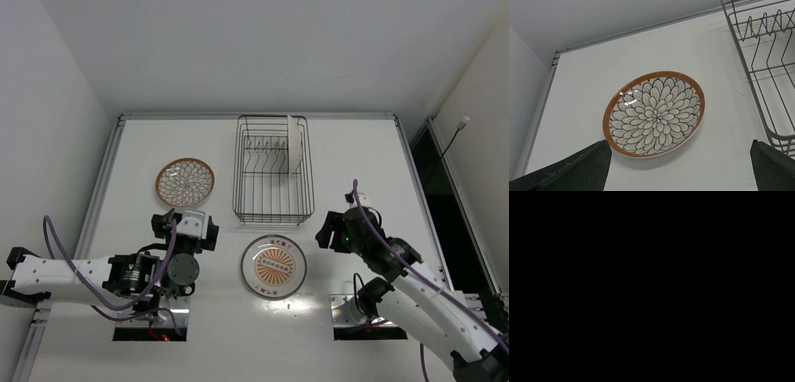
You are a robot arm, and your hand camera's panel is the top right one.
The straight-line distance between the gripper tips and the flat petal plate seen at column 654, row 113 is 0.38 m.
